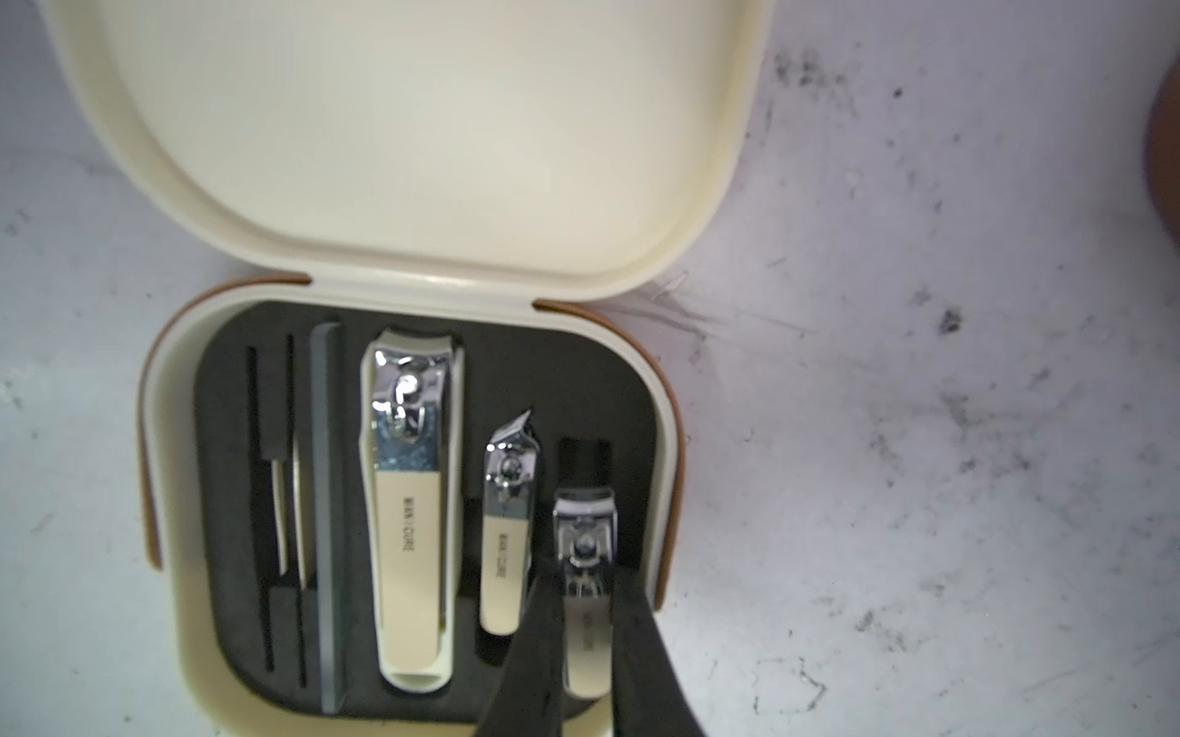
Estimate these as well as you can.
Judged by actual dimensions rather than image size, the smaller of the large cream-handled clipper at (x=412, y=372) and the small cream-handled clipper at (x=514, y=449) is the small cream-handled clipper.
In camera directions, the large cream-handled clipper at (x=412, y=372) must be moved to the small cream-handled clipper at (x=514, y=449) by 2 centimeters to the right, 2 centimeters down and 1 centimeter forward.
Looking at the image, the large cream-handled clipper at (x=412, y=372) is positioned relative to the cream case at (x=477, y=162) in this vertical direction: down.
